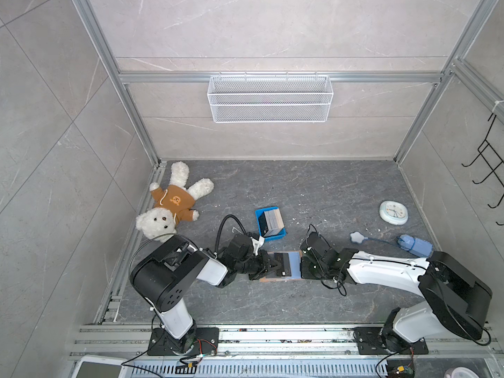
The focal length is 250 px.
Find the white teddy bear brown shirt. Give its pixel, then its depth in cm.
(173, 202), 97.4 cm
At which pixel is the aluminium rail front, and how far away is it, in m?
(258, 351), 0.740 m
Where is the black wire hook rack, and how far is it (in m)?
(503, 175), 0.736 m
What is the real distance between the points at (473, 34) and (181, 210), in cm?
116.3
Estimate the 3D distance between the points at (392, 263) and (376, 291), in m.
0.383
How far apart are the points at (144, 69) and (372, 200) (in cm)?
103.3
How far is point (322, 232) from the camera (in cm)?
98.6
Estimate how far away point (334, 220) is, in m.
1.021
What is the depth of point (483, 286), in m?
0.460
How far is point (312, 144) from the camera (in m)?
1.207
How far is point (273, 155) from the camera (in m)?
1.255
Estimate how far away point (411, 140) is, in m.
1.157
